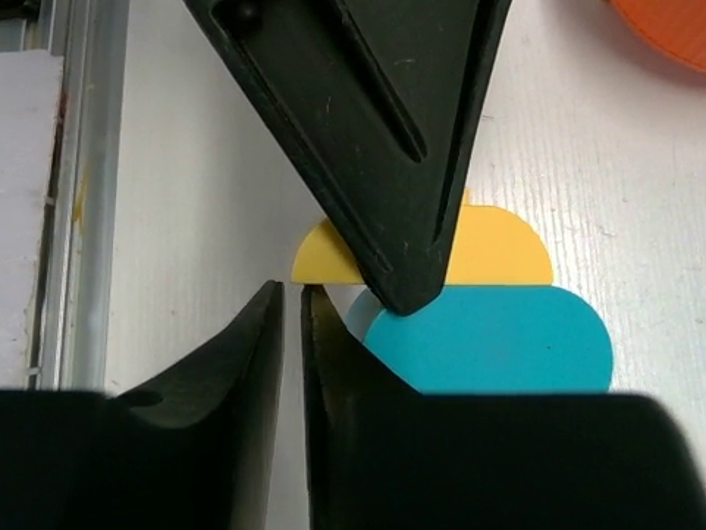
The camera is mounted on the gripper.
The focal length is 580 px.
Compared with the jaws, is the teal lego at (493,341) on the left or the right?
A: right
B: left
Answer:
A
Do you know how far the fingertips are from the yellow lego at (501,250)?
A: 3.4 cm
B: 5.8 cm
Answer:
B
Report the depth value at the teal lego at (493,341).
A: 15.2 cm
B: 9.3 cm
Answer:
A
